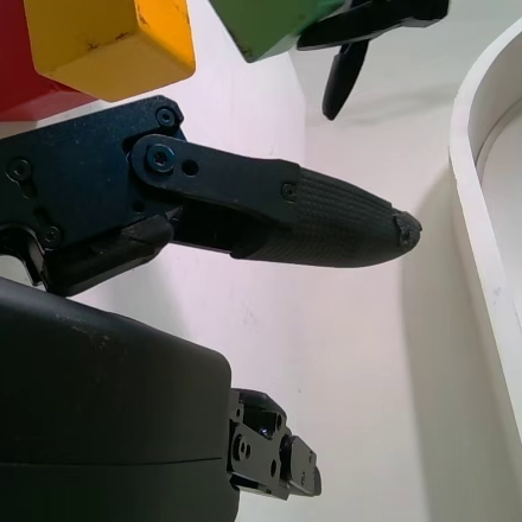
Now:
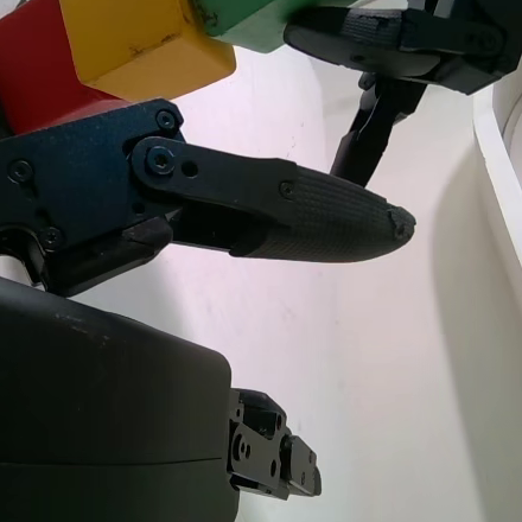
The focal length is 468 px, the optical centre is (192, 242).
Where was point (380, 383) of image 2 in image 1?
[340, 393]
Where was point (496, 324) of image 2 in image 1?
[456, 342]
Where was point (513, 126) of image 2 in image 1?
[486, 153]
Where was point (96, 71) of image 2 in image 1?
[54, 63]
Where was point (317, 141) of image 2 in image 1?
[297, 151]
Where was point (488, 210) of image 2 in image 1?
[456, 231]
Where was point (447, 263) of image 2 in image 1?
[414, 280]
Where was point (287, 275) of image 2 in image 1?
[253, 280]
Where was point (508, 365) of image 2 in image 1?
[463, 383]
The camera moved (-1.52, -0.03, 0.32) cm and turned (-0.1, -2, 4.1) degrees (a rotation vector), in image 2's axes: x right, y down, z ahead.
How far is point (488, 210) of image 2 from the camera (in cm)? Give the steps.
In image 1: (456, 231)
Lens distortion: small
Corrected for the turn = (456, 231) rotated by (0.1, 2, -4.1) degrees = (476, 210)
Disparity in x = 476 − 488 = -12 px
Pixels from centre = 476 − 192 = 284 px
Depth = (focal length × move right − pixels from centre × move ahead) / disparity = (468 × (-1.52) − 284 × 0.32) / (-12) = (-711.36 − 90.88) / (-12) = -802.24 / (-12) = 66.9 cm
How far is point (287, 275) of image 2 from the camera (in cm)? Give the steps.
In image 1: (253, 280)
Lens distortion: small
Corrected for the turn = (253, 280) rotated by (0.1, 2, -4.1) degrees = (272, 274)
Disparity in x = 272 − 287 = -15 px
Pixels from centre = 272 − 192 = 80 px
Depth = (focal length × move right − pixels from centre × move ahead) / disparity = (468 × (-1.52) − 80 × 0.32) / (-15) = (-711.36 − 25.6) / (-15) = -736.96 / (-15) = 49.1 cm
